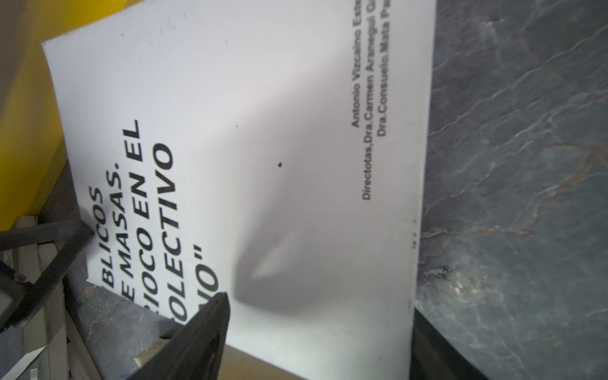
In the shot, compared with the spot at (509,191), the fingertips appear lower.
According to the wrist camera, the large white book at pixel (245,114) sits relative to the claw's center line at 7 centimeters up.
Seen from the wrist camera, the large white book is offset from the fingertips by 2 centimeters left.
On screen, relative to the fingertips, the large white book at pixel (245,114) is higher.
